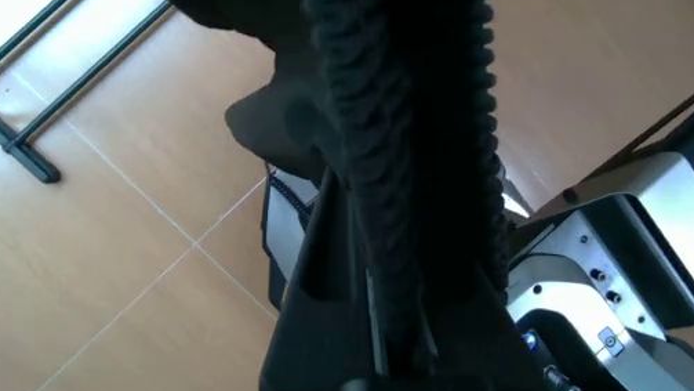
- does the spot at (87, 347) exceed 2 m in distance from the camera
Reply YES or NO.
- NO
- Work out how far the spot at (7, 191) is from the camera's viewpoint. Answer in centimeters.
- 110.0 cm
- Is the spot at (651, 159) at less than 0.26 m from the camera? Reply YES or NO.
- NO
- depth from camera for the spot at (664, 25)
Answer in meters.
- 1.310 m
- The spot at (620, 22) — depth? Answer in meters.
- 1.289 m
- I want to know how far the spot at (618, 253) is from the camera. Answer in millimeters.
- 372 mm
